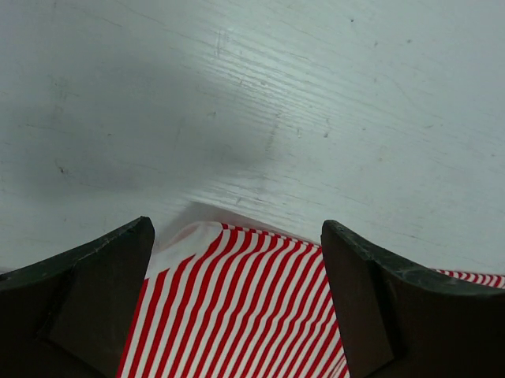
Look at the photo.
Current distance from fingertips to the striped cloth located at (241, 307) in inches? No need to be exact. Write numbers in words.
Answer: four inches
